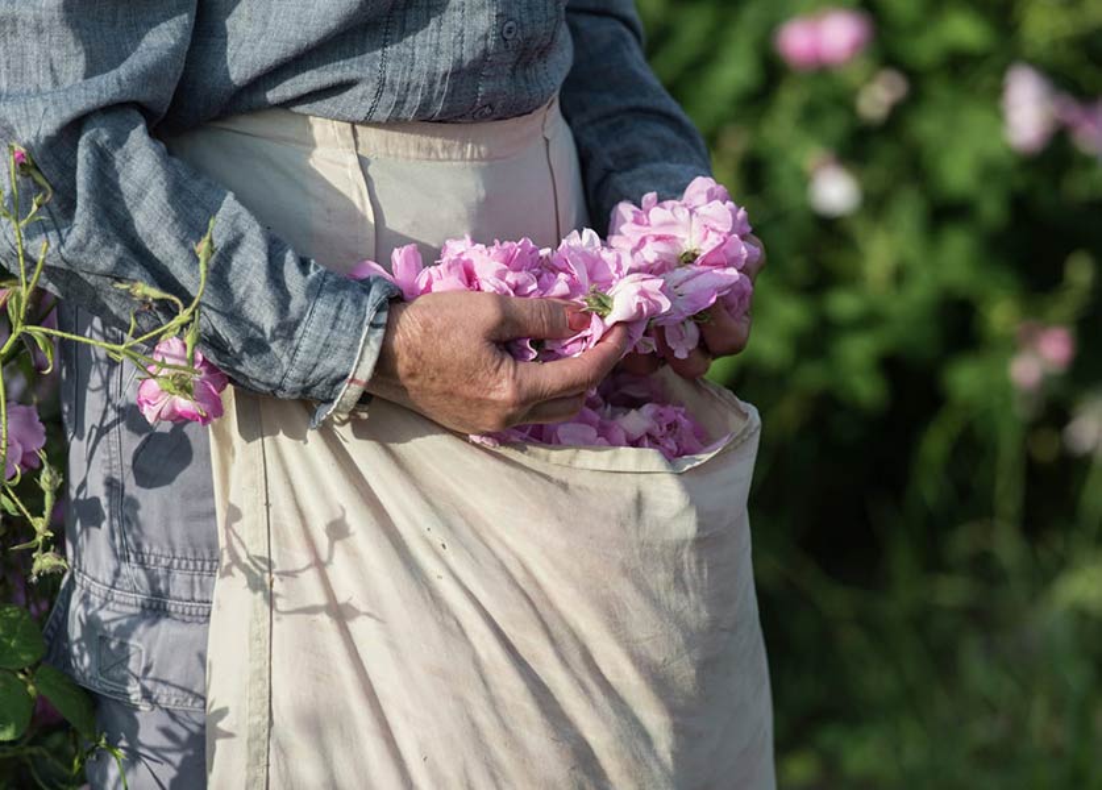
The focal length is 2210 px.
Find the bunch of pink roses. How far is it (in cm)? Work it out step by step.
Pixel: (615, 291)
Opposite edges: (354, 275), (749, 291)
Size in the image = √((749 - 354)² + (291 - 275)²) = 395 px
Actual size ≈ 24.8 cm
Depth = focal length × actual size / size in the image = 2210 × 24.8 / 395 = 138.8 cm
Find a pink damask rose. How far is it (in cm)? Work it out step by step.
Pixel: (683, 229)
Opposite edges: (610, 231), (751, 229)
Size in the image = √((751 - 610)² + (231 - 229)²) = 141 px
Actual size ≈ 9.0 cm
Depth = focal length × actual size / size in the image = 2210 × 9.0 / 141 = 141.1 cm
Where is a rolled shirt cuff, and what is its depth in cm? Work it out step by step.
Pixel: (340, 344)
Opposite edges: (311, 427), (365, 279)
Size in the image = √((365 - 311)² + (427 - 279)²) = 158 px
Actual size ≈ 9.0 cm
Depth = focal length × actual size / size in the image = 2210 × 9.0 / 158 = 125.9 cm
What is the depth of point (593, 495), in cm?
132.7
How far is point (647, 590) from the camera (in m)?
1.348
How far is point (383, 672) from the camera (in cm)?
130.6
